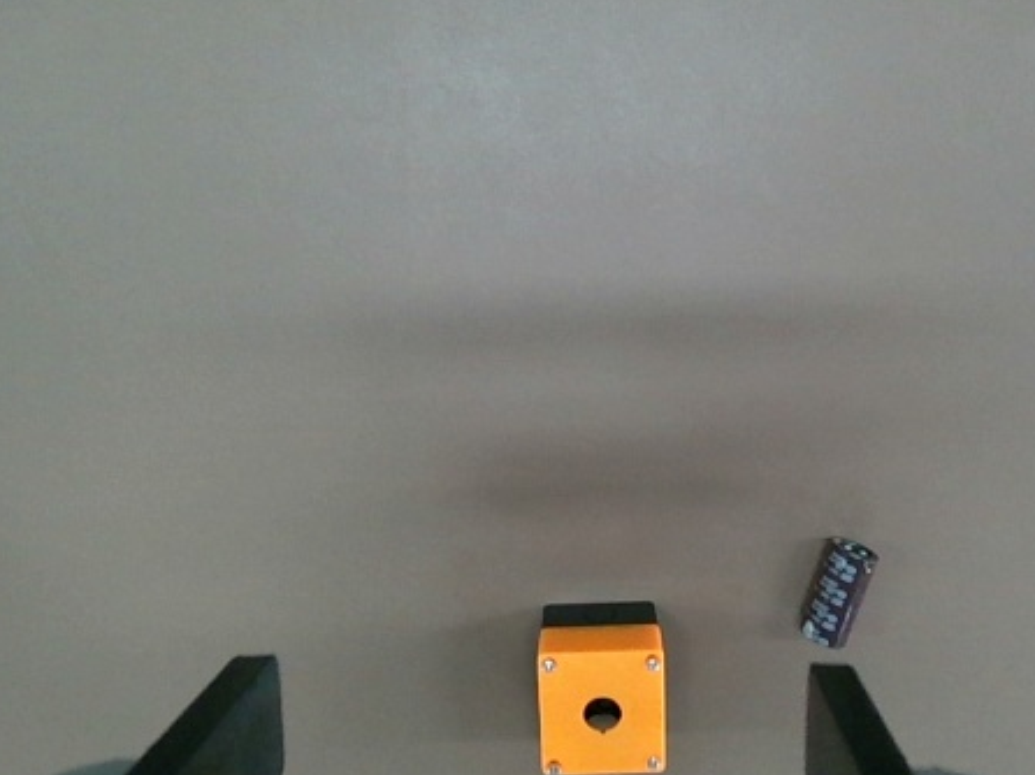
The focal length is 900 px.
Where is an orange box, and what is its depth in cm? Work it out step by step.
Position in the image: (602, 692)
Edge pixels: (537, 690), (664, 690)
Apparent size = 664 - 537 = 127 px
True size ≈ 7.3 cm
Distance = focal length × true size / apparent size = 900 × 7.3 / 127 = 51.7 cm
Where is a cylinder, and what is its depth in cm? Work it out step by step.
Position in the image: (838, 590)
Edge pixels: (816, 644), (855, 542)
Apparent size = √((855 - 816)² + (644 - 542)²) = 109 px
True size ≈ 6.7 cm
Distance = focal length × true size / apparent size = 900 × 6.7 / 109 = 55.3 cm
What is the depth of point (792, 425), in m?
0.55
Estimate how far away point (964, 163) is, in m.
0.52
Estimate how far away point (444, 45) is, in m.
0.50
